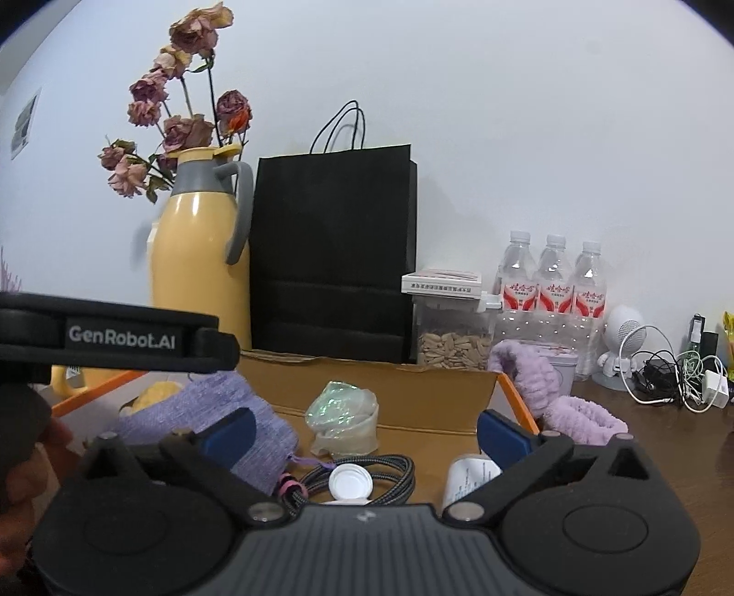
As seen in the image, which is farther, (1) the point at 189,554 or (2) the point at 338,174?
(2) the point at 338,174

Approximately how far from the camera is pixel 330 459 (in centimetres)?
27.4

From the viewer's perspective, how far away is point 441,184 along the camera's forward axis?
0.516 meters

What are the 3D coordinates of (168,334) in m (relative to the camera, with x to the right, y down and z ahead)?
(-0.061, 0.001, 0.091)

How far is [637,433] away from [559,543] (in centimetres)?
40.6

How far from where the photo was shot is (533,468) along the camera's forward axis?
0.069 metres

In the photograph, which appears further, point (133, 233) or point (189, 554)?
point (133, 233)

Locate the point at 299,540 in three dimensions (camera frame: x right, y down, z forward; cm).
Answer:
(-1.1, 3.4, 4.7)

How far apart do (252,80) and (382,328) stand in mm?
588

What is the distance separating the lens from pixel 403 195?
42.1cm

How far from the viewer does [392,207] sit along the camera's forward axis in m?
0.431

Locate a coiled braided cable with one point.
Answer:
(408, 474)

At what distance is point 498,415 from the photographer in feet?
0.390

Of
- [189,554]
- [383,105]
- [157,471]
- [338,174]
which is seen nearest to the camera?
[189,554]

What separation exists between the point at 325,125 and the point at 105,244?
2.356 ft

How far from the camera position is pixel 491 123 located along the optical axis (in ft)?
1.537

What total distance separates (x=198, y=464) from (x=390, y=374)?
25.9cm

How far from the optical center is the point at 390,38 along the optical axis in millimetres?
464
